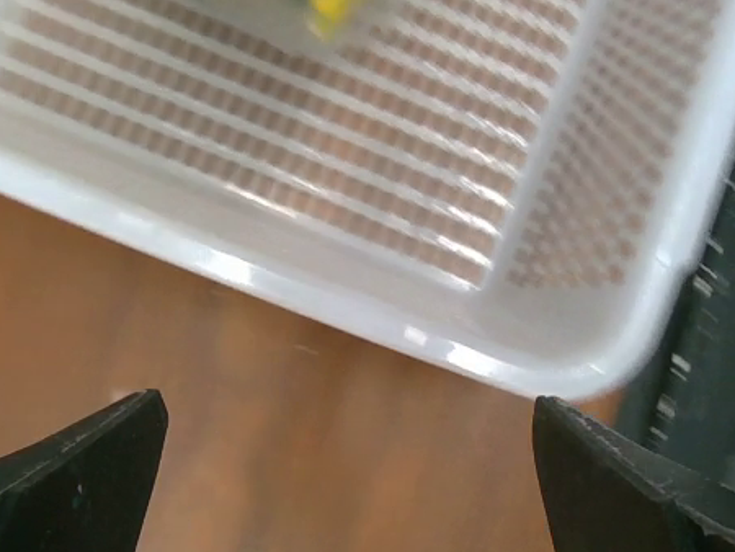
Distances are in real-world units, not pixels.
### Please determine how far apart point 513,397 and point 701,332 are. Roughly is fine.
11 cm

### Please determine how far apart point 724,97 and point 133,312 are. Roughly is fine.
27 cm

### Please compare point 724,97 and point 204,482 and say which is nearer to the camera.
point 724,97

